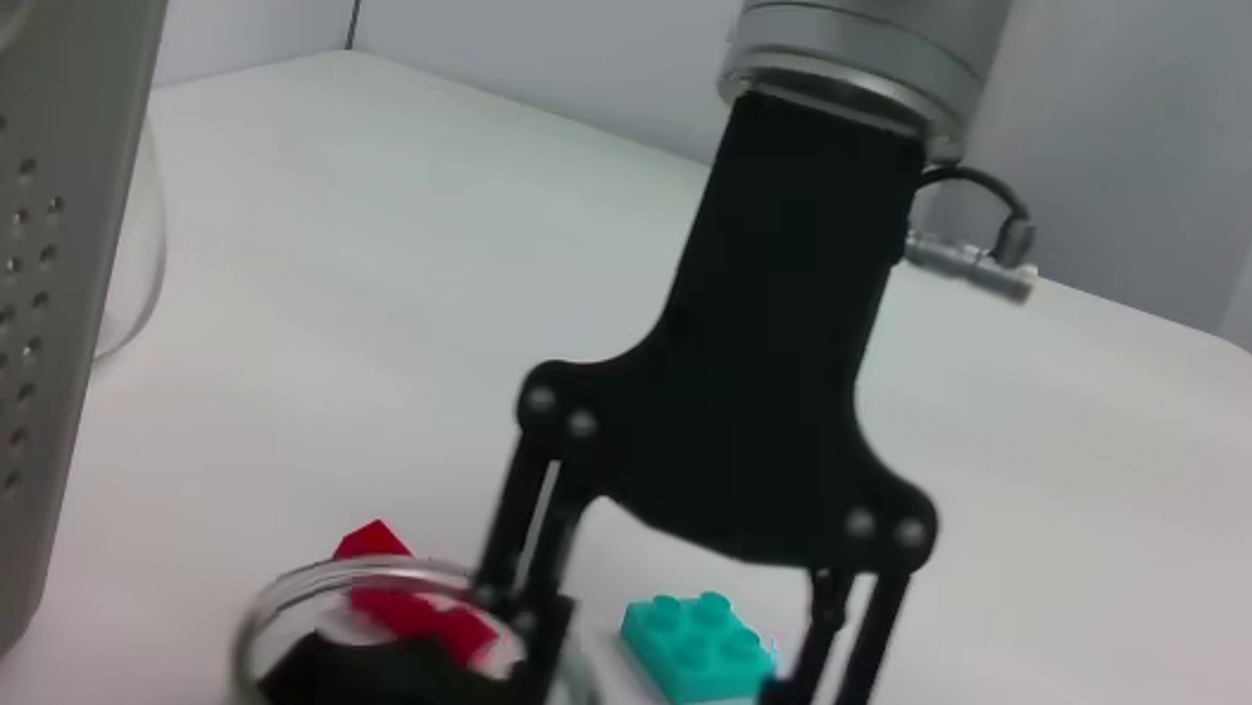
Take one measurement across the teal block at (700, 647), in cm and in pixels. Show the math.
Actual size ≈ 3.5 cm
Opposite edges: (635, 653), (761, 643)
Size in pixels = √((761 − 635)² + (653 − 643)²) = 126 px
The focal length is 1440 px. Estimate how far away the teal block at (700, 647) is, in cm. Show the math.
Distance from the camera = focal length × actual size ÷ size in pixels = 1440 × 3.5 ÷ 126 = 40.0 cm
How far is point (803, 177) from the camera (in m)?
0.27
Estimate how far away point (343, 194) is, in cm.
70.3
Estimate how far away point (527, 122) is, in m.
0.91
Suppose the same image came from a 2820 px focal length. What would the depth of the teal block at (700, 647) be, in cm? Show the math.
Distance from the camera = focal length × actual size ÷ size in pixels = 2820 × 3.5 ÷ 126 = 78.3 cm
